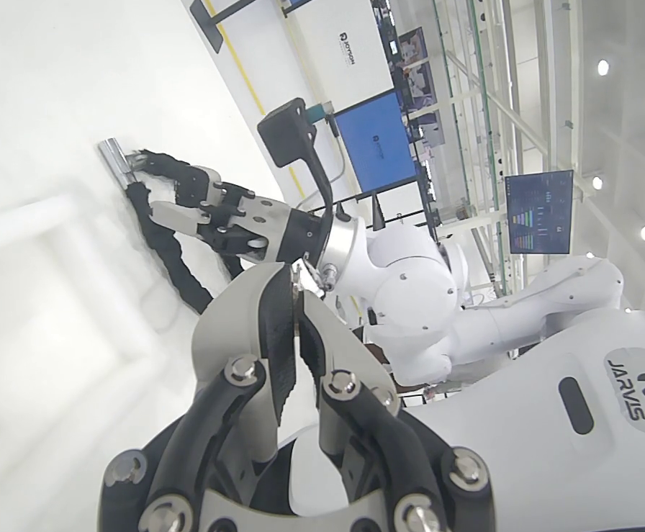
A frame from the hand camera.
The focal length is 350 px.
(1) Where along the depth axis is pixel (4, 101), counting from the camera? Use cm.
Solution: Roughly 25.4 cm from the viewpoint.
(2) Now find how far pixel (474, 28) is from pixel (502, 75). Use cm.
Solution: Just about 72.4 cm.
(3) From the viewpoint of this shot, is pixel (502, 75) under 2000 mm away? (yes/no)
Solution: no
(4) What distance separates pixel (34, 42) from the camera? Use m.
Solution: Close to 0.293 m.
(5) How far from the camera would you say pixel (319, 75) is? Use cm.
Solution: Pixel (319, 75) sits about 399.7 cm away.
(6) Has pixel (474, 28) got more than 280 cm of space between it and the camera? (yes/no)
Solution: yes
